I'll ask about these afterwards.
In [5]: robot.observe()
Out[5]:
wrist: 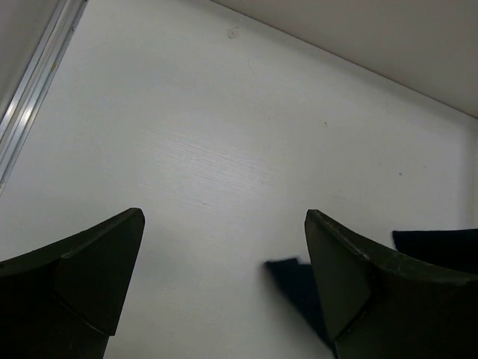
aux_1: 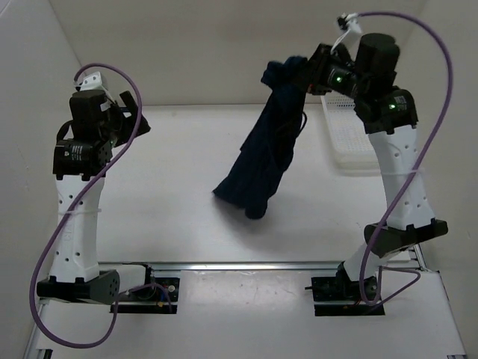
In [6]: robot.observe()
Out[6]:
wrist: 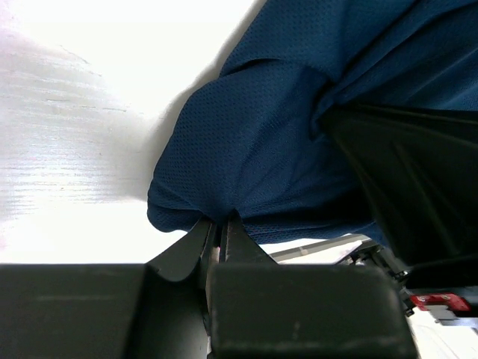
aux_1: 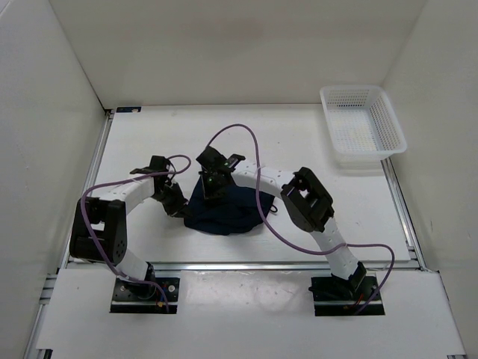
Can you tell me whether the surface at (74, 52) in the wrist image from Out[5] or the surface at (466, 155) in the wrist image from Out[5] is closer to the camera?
The surface at (74, 52) in the wrist image from Out[5].
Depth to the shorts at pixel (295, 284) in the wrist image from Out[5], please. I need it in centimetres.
Around 51.7 cm.
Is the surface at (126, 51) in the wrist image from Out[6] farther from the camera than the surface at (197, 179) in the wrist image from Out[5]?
No.
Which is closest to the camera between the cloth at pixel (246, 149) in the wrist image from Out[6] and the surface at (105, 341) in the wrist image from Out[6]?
The surface at (105, 341) in the wrist image from Out[6].
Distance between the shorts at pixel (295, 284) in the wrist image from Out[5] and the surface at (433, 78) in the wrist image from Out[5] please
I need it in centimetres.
Around 54.4 cm.
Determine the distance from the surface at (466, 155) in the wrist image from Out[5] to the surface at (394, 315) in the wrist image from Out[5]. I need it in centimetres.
Around 83.7 cm.
